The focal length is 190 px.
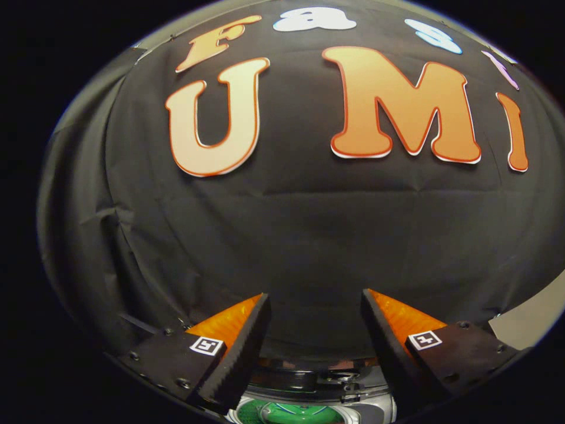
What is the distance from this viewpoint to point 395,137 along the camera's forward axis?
0.918 ft

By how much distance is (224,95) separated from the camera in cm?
33.4

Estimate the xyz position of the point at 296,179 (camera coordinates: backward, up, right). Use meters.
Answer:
(-0.361, 0.071, 0.027)

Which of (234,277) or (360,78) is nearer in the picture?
(360,78)

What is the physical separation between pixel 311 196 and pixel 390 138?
0.665ft

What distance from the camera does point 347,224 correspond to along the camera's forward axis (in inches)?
14.31

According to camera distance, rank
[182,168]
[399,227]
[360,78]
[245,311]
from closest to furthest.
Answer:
[245,311] < [360,78] < [399,227] < [182,168]

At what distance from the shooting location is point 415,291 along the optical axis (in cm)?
37.2

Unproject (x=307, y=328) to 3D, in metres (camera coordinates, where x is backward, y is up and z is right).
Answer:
(-0.501, -0.435, 0.062)

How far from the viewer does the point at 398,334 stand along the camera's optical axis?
0.211 ft

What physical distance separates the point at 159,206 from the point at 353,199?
548mm

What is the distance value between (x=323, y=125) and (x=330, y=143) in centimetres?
4.4

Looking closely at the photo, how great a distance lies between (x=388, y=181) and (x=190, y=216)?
0.483 meters

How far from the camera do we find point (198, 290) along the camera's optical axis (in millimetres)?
577

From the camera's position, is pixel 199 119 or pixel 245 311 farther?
pixel 199 119

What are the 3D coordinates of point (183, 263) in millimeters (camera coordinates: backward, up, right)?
(-549, -190, -337)

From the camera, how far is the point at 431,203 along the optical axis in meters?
0.301

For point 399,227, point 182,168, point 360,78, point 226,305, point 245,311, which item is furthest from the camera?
point 226,305

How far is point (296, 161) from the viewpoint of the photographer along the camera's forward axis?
0.349 m

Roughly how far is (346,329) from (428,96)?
29.84 inches

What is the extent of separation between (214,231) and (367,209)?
0.365 m

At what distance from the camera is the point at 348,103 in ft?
0.918

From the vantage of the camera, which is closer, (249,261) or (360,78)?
(360,78)
